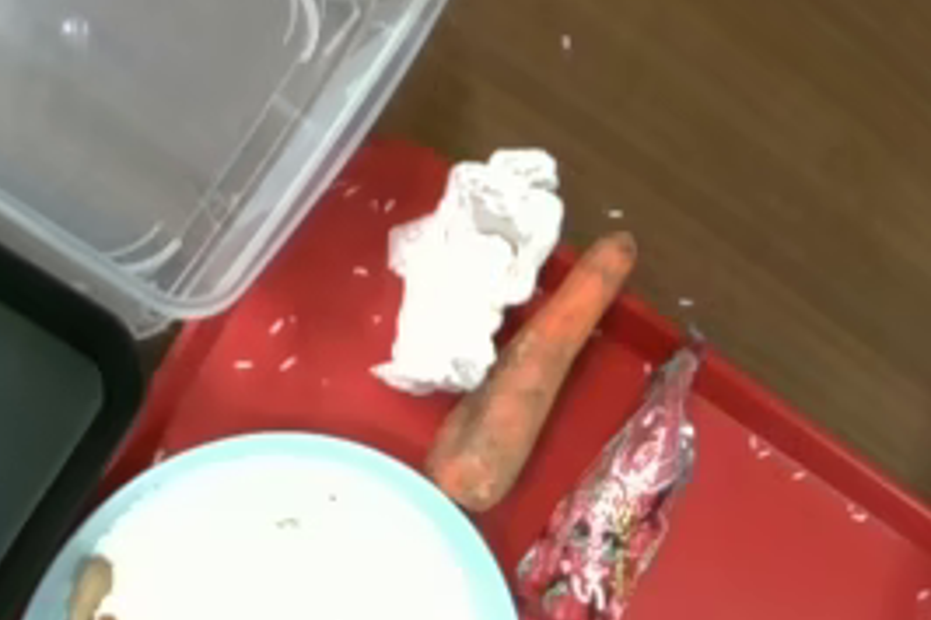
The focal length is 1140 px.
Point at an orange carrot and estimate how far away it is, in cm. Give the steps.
Position in the image: (491, 429)
Edges: (452, 500), (595, 242)
Span in pixels = √((595 - 452)² + (500 - 242)²) = 295 px
True span ≈ 11.8 cm
Distance = focal length × true span / span in pixels = 1140 × 11.8 / 295 = 45.6 cm
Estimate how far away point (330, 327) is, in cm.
44.1
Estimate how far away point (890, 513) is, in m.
0.520
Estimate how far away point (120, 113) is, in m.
0.423
